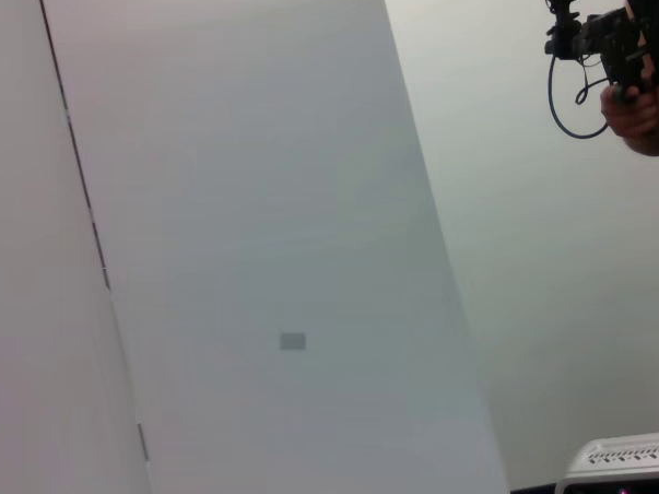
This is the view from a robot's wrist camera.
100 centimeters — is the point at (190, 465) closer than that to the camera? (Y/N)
Y.

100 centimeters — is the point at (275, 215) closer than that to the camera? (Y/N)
Y.

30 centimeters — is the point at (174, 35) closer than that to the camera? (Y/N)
N.

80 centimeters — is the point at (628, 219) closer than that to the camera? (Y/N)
N.

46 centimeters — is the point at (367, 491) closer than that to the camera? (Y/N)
N.

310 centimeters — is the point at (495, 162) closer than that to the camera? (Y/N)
Y.

